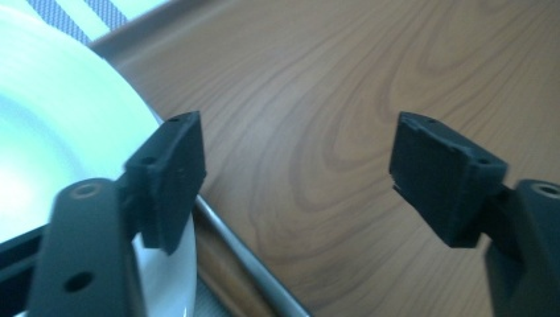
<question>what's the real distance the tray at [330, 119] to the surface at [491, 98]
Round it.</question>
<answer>Approximately 12 cm</answer>
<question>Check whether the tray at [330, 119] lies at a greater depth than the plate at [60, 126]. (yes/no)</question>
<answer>Yes</answer>
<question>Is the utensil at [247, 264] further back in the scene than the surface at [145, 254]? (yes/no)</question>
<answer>Yes</answer>
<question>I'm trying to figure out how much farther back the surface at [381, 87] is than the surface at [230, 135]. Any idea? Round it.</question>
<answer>Approximately 3 cm</answer>
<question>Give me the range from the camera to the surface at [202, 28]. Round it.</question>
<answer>Approximately 16 cm</answer>
